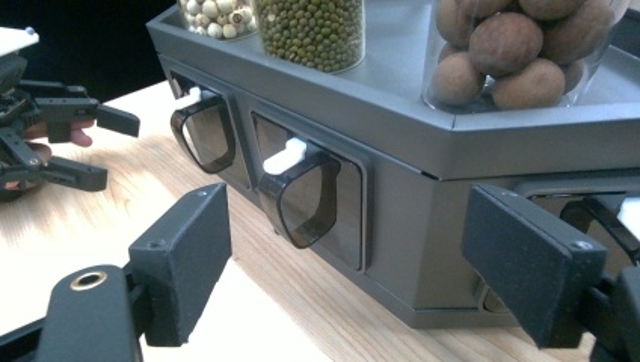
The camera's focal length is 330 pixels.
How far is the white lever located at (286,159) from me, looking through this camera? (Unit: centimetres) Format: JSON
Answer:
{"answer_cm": 15.0}
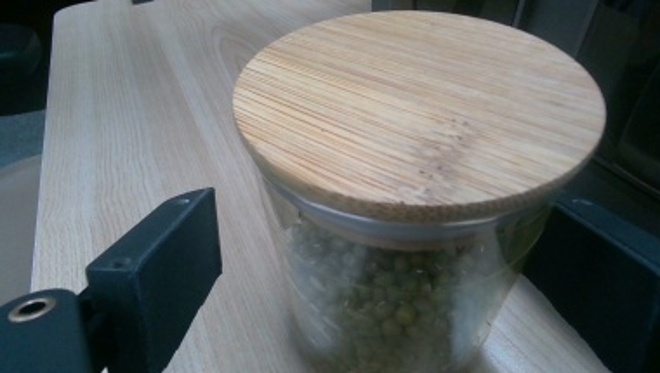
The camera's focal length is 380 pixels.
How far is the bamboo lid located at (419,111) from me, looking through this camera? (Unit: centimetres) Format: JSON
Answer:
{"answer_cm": 9.3}
